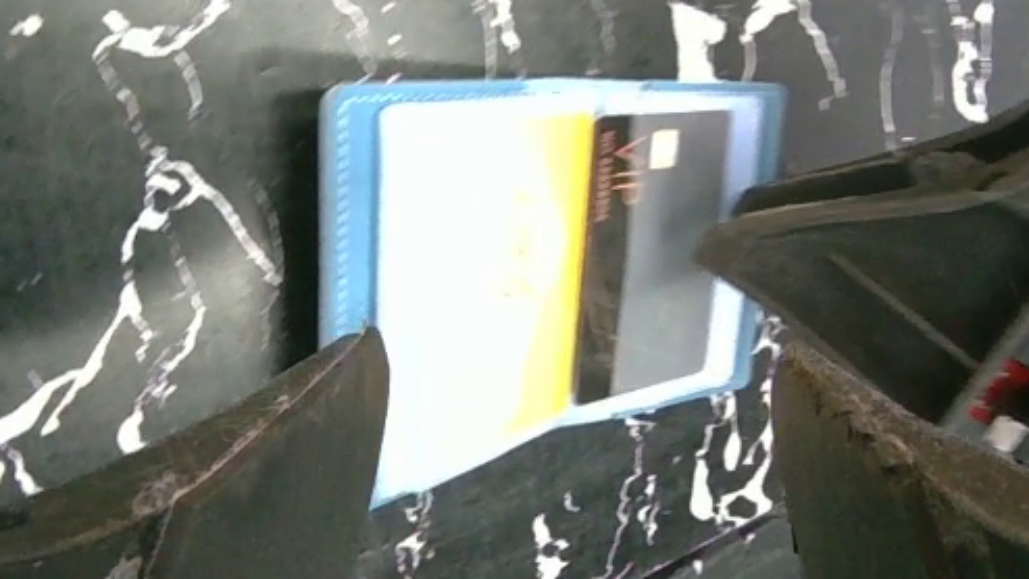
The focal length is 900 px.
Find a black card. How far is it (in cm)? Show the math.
Position in the image: (659, 150)
Endpoints: (640, 387), (663, 115)
Size in the image = sqrt((663 - 640)**2 + (387 - 115)**2) = 273 px
Physical size ~ 8.2 cm
Depth = focal length * physical size / size in the image = 900 * 8.2 / 273 = 27.0 cm
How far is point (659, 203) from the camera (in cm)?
25.8
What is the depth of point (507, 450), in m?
0.268
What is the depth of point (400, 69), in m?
0.218
